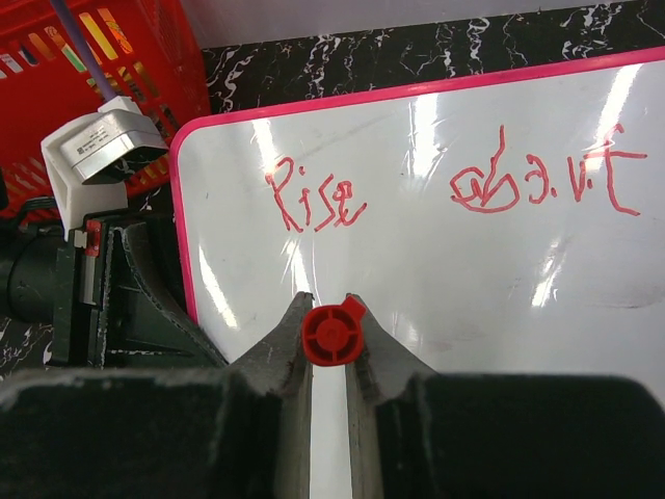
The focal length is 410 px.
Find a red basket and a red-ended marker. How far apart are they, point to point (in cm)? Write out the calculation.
Red basket: at (141, 42), depth ~ 35.9 cm
Red-ended marker: at (330, 326), depth ~ 9.6 cm
Difference in the image plane ~ 26.9 cm
Depth difference = 35.9 - 9.6 = 26.3 cm
Total distance = sqrt(difference in the image plane**2 + depth difference**2) = sqrt(26.9**2 + 26.3**2) = 37.6 cm
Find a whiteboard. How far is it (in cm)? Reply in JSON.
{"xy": [464, 203], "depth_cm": 21.8}
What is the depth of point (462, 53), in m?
0.515
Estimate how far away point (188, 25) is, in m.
0.571
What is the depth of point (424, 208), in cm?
22.3
